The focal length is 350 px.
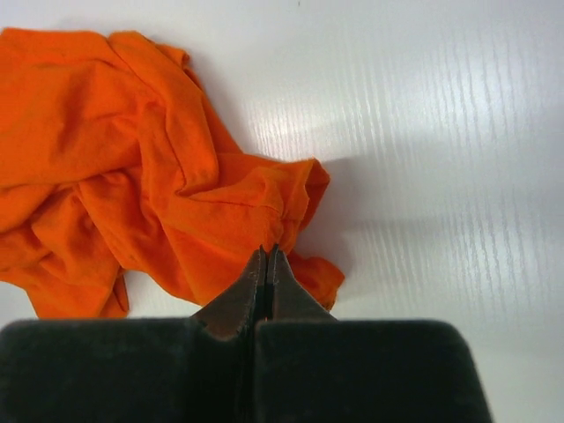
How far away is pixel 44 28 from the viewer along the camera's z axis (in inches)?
10.07

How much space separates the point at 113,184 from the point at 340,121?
0.148m

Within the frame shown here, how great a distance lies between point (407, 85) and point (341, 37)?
0.046m

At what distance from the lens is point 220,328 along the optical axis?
0.237 feet

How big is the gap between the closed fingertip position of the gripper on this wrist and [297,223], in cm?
3.7

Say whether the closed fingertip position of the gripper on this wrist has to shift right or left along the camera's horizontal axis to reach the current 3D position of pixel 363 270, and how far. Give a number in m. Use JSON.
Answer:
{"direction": "right", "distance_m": 0.054}

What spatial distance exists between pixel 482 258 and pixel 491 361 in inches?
2.43

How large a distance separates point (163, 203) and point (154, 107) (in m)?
0.057

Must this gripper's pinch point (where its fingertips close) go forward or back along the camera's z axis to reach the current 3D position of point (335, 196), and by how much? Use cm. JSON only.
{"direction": "forward", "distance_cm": 5.9}

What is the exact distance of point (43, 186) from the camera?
218 mm

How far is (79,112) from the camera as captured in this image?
207 millimetres

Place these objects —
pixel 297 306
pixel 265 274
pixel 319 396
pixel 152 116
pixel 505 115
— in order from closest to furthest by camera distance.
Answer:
pixel 319 396, pixel 297 306, pixel 265 274, pixel 505 115, pixel 152 116

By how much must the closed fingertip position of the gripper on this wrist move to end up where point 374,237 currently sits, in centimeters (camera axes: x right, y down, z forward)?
(6.0, -0.5, 5.6)

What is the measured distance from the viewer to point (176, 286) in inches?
8.92

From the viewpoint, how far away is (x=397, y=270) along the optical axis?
20.4 cm

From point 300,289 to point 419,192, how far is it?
0.394 ft

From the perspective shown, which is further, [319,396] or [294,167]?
[294,167]

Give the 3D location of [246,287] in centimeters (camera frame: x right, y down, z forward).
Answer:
(-1.1, 2.2, 10.2)

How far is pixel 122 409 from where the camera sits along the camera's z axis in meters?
0.029

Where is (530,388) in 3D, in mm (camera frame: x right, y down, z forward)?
(138, 98, 192)

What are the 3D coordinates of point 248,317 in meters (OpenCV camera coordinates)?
(-0.008, 0.024, 0.080)

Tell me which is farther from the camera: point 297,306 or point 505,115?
point 505,115

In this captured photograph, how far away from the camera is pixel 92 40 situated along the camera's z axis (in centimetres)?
20.7

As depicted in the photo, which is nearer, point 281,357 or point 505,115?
point 281,357

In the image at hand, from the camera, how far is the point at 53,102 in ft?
0.665

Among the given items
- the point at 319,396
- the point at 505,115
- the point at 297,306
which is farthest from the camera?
the point at 505,115

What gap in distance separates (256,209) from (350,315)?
0.096 m
